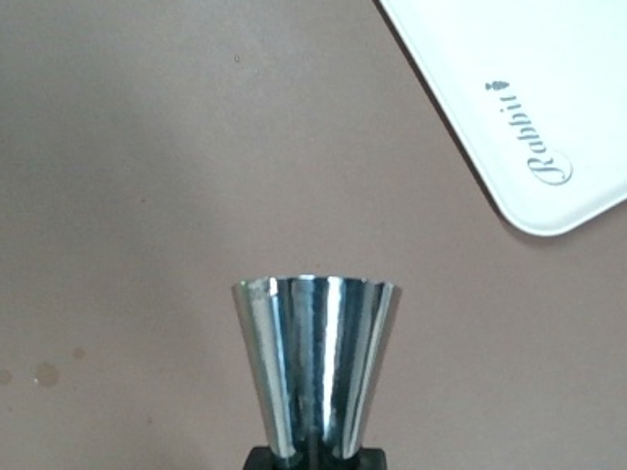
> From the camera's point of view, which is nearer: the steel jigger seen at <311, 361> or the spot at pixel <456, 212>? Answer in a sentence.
In the comparison between the steel jigger seen at <311, 361> and the spot at pixel <456, 212>, the closer to the camera is the steel jigger seen at <311, 361>.
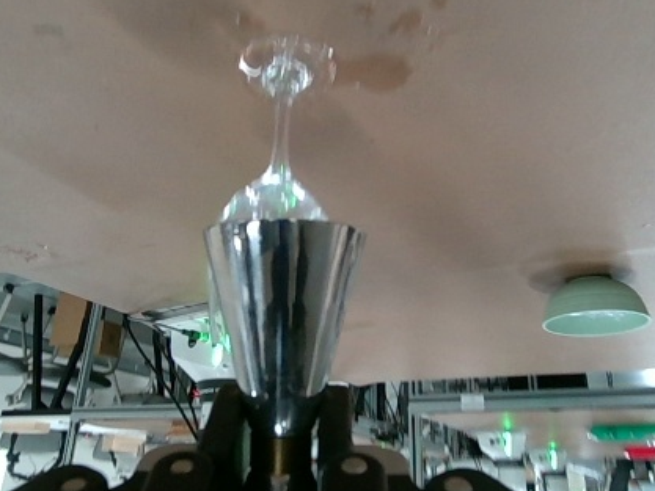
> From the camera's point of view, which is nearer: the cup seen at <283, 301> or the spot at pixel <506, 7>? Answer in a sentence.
In the comparison between the cup seen at <283, 301> and the spot at pixel <506, 7>, the closer to the camera is the cup seen at <283, 301>.
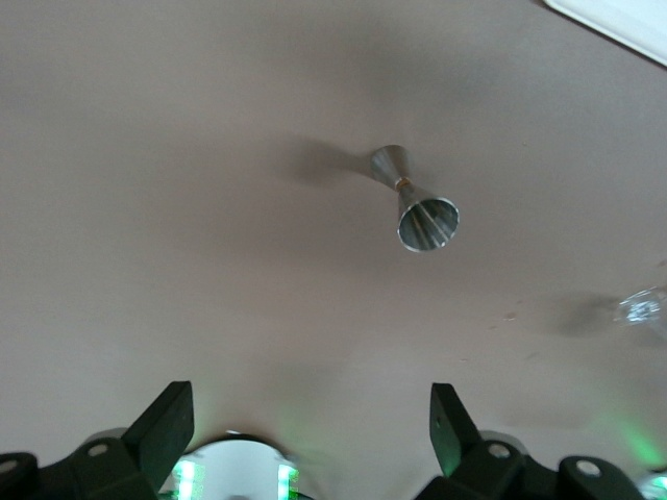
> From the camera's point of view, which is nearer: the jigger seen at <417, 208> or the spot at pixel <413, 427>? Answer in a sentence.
In the comparison between the jigger seen at <417, 208> and the spot at pixel <413, 427>, the closer to the camera is the jigger seen at <417, 208>.
